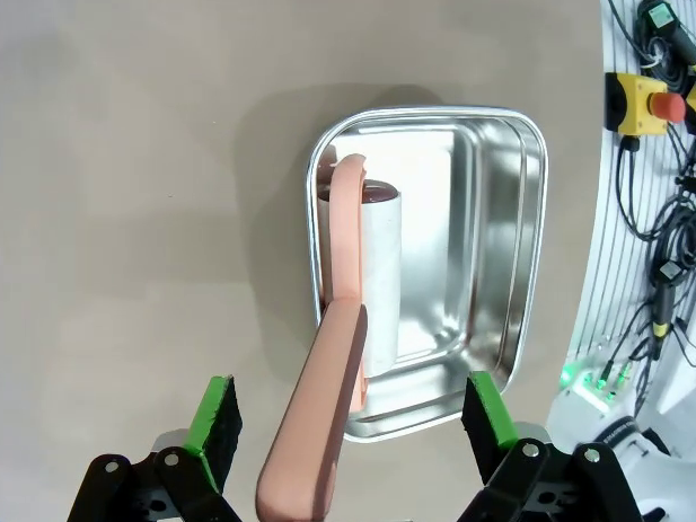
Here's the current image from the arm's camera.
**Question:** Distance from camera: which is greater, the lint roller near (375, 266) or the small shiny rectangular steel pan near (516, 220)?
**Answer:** The farther one is the small shiny rectangular steel pan.

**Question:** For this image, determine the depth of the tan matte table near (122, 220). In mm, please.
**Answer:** 195 mm.

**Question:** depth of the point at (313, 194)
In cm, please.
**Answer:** The depth is 16.5 cm.

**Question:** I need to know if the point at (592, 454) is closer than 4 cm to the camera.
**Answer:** no

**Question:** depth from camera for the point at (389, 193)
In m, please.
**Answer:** About 0.192 m.

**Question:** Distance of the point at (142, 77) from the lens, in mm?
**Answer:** 173 mm from the camera.

